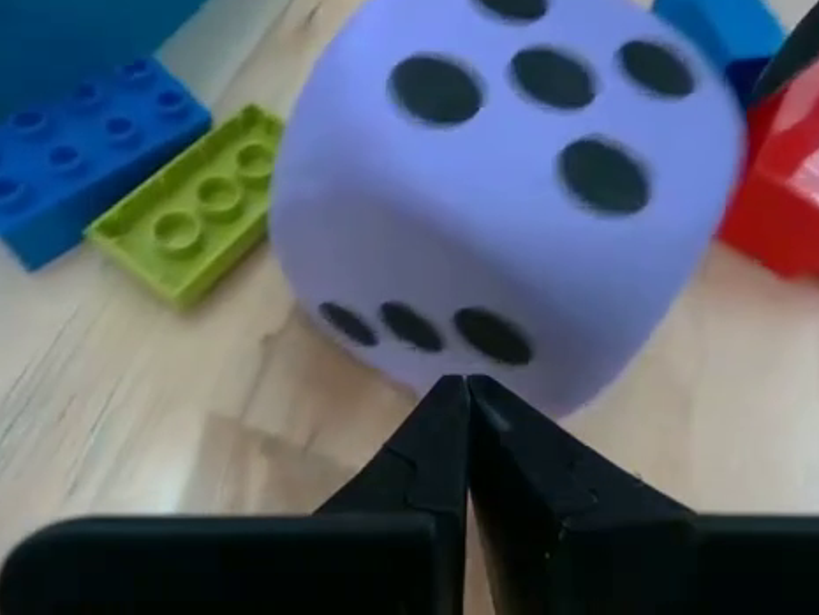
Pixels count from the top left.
With x increasing rightward in the image, would sorting the list [the small green brick seen at (182, 228), the purple soft die seen at (508, 166)] by ascending x leave it unchanged? -> Yes
Raising the minimum range of a depth filter until one of the small green brick seen at (182, 228) or the purple soft die seen at (508, 166) is dropped, which goes first? -> The purple soft die
If the purple soft die seen at (508, 166) slid steadily rightward across the picture while the small green brick seen at (182, 228) stayed put, would their side-to-side gap shrink at first? -> No
If the small green brick seen at (182, 228) and the purple soft die seen at (508, 166) were towed in a line straight toward the camera, would the purple soft die seen at (508, 166) be in front? -> Yes
